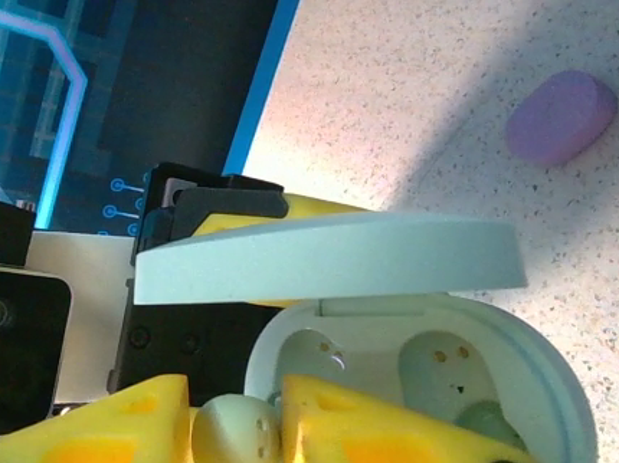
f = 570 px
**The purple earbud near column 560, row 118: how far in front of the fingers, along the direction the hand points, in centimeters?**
23.4 centimeters

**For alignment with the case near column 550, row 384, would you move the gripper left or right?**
right

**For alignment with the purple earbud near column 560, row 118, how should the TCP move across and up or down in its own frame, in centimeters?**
18.4 centimeters right, 2.8 centimeters down

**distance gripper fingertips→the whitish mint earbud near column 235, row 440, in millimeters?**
9 millimeters

